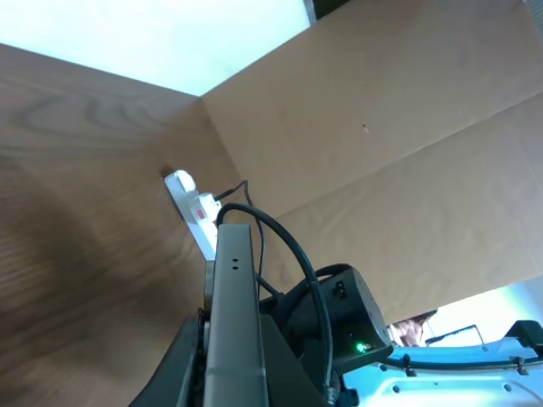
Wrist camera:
<question>Can you measure the brown cardboard wall @ (417,144) to the surface at (6,205)? (in centimeters) Tell me briefly.</question>
<answer>About 89.1 cm, straight-line.</answer>
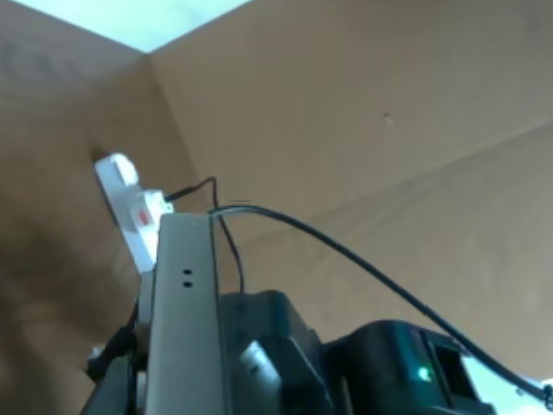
<question>Can you measure the tan cardboard-like panel @ (432,126) to the surface at (393,135)? (in centimeters) Tell me briefly.</question>
<answer>About 6.5 cm, straight-line.</answer>
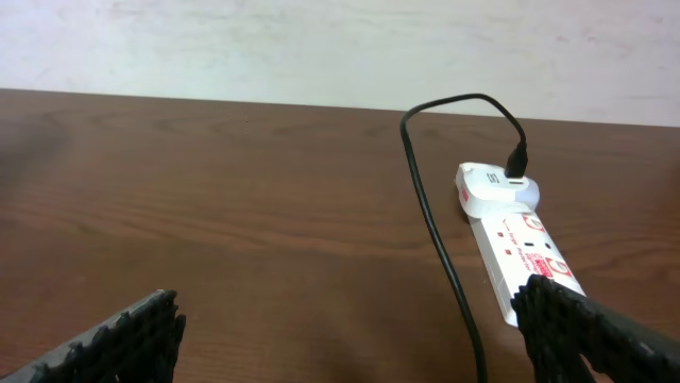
<question>Can you measure the socket @ (527,250) to the white adapter @ (491,183)? (in centimeters) Tell me briefly.</question>
<answer>About 6.8 cm, straight-line.</answer>
